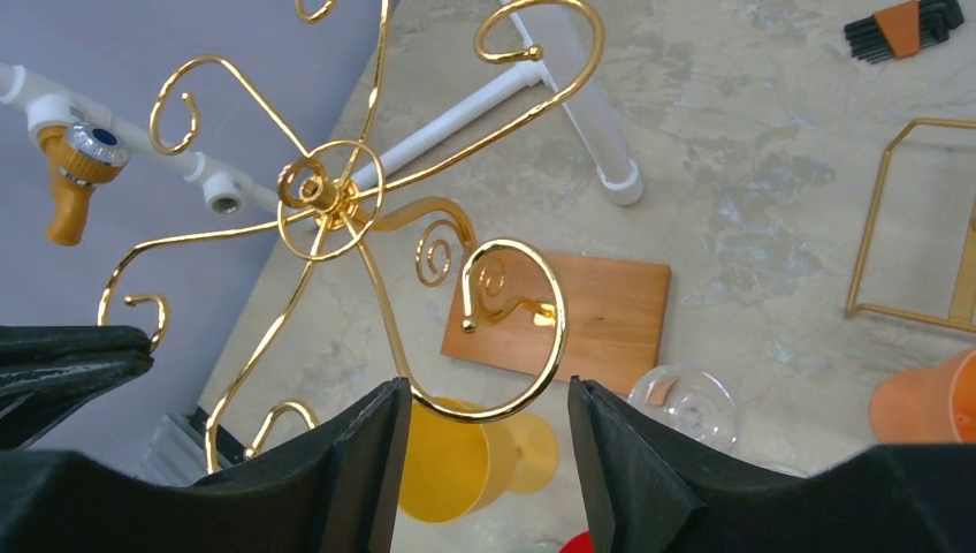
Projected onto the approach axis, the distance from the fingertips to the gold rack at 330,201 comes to 3.5 in.
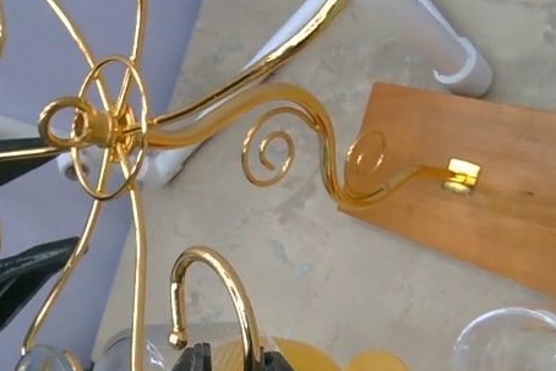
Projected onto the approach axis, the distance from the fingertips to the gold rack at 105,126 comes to 3.5 in.
